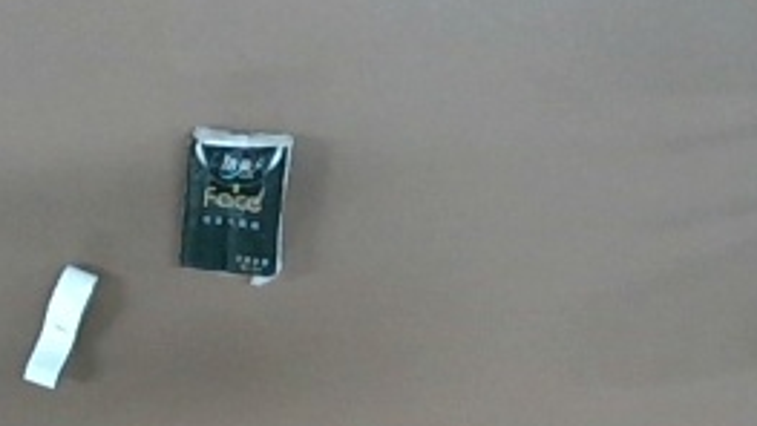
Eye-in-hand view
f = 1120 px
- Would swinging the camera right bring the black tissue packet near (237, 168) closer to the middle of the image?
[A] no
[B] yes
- A
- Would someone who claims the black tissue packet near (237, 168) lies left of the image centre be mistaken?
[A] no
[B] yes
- A
